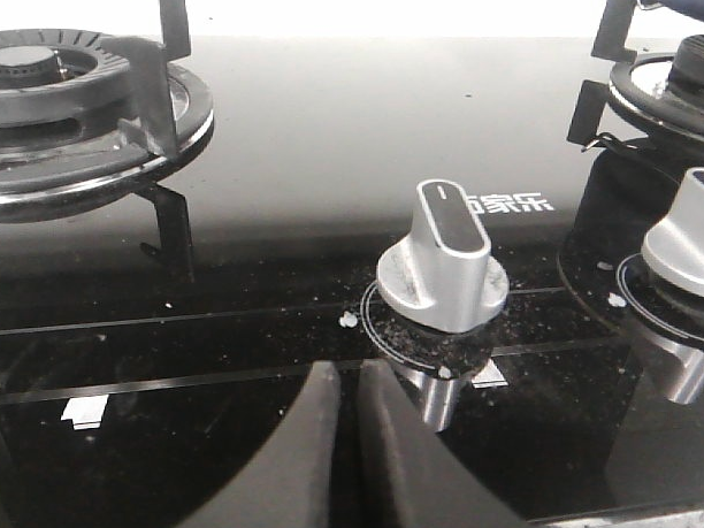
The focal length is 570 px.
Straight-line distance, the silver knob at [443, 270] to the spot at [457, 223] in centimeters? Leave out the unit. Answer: 1.7
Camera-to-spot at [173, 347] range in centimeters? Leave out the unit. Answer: 19.1
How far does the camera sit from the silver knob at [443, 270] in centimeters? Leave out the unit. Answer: 16.8
